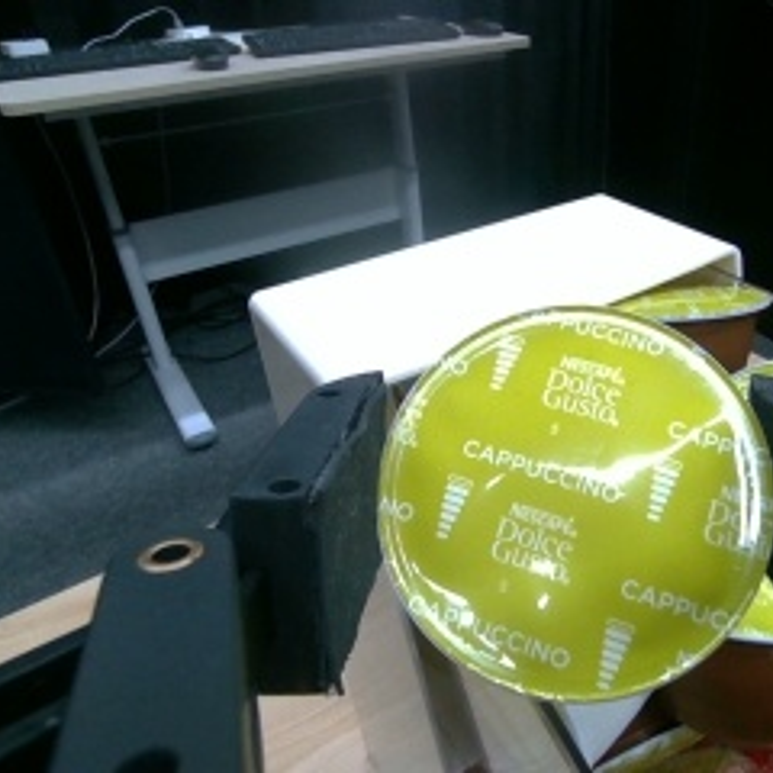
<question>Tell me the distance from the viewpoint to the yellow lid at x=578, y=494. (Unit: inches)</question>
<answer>Approx. 3.4 in.</answer>
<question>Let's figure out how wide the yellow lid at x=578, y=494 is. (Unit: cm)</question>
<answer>Approx. 4.9 cm.</answer>
